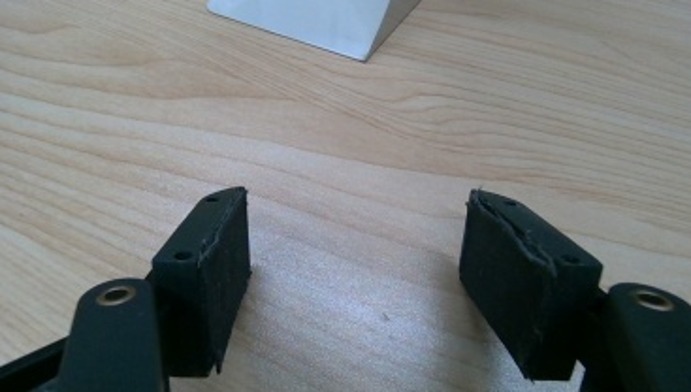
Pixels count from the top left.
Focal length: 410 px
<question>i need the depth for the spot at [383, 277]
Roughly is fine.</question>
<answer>11 centimetres</answer>
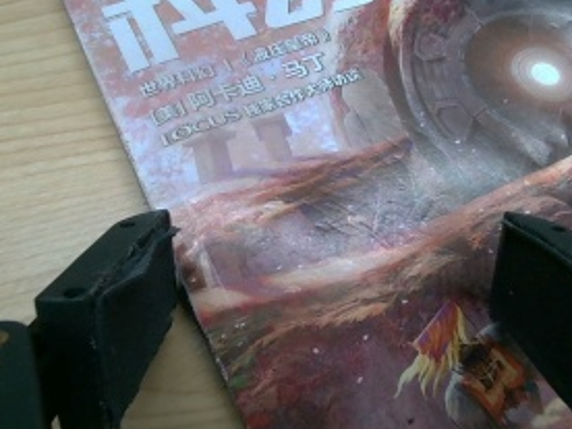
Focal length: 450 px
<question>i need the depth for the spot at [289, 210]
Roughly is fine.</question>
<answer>10 centimetres</answer>
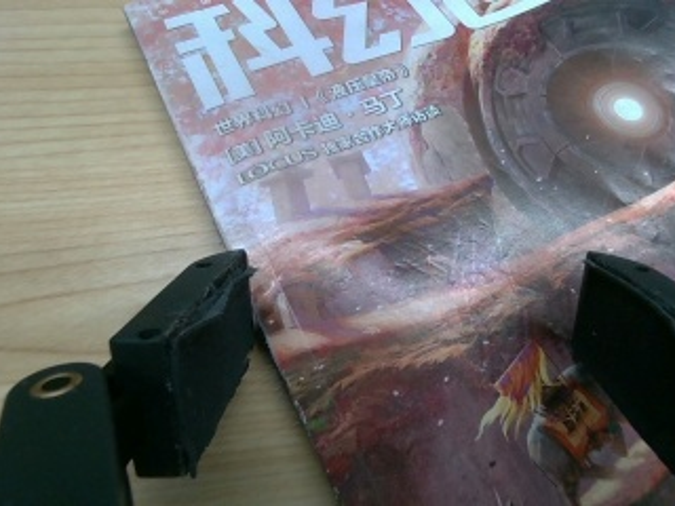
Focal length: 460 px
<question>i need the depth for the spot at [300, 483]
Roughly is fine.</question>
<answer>10 centimetres</answer>
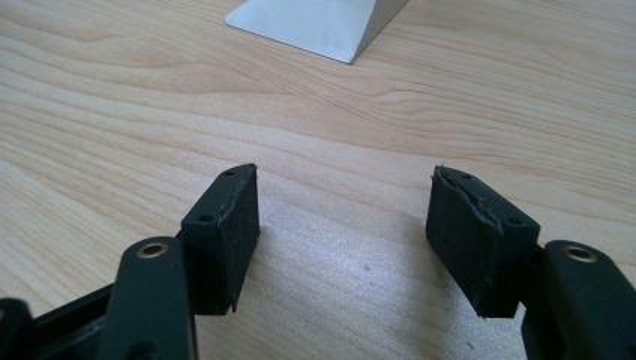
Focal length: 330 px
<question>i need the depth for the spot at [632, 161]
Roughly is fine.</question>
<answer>13 centimetres</answer>
